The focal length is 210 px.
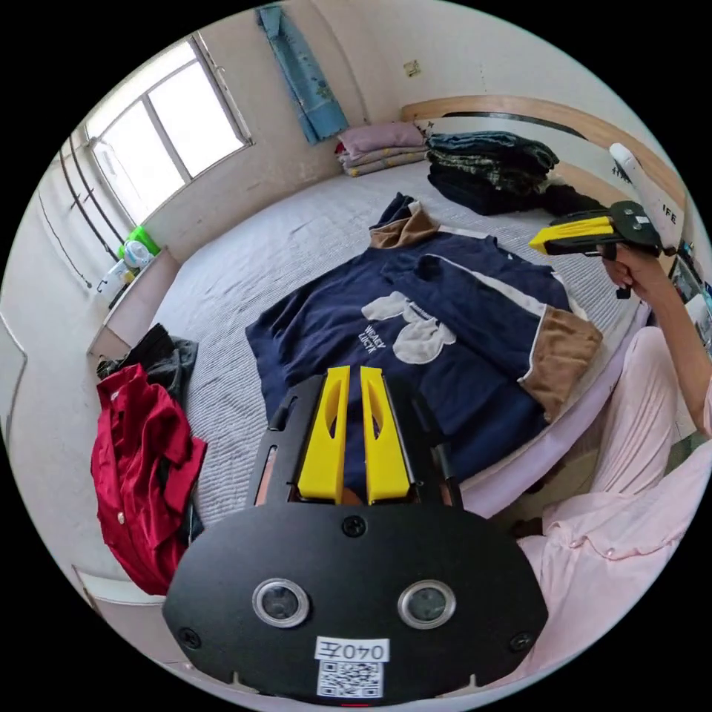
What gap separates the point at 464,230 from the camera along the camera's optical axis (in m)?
0.454

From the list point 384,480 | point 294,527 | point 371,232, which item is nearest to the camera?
point 294,527

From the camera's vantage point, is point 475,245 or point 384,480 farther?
point 475,245

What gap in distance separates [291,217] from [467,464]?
1.280 metres

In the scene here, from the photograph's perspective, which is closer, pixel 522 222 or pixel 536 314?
pixel 536 314

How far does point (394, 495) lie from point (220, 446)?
0.389 m

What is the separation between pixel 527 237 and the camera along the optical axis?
40.5 centimetres

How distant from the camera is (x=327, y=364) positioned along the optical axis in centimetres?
33.5

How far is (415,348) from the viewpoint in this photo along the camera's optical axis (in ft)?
1.018

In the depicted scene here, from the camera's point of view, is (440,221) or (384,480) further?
(440,221)

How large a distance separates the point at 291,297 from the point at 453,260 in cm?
38.0

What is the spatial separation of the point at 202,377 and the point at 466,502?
596mm

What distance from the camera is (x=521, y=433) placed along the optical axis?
0.211m

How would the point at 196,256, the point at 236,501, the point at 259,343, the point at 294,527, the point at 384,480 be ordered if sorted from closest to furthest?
the point at 294,527 < the point at 384,480 < the point at 236,501 < the point at 259,343 < the point at 196,256

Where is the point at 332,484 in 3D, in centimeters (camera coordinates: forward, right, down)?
(6.1, -0.9, 4.1)

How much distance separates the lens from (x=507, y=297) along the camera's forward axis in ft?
1.005

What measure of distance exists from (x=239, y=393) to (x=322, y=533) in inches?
15.74

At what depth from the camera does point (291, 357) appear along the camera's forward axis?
1.181 feet

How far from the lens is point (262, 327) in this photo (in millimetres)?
420

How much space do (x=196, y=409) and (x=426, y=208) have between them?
929 millimetres

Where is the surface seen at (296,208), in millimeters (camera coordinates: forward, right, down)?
(1045, -400, -944)

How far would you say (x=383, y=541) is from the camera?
4.2 cm

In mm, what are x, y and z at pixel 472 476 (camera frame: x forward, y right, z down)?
(216, 139, 144)
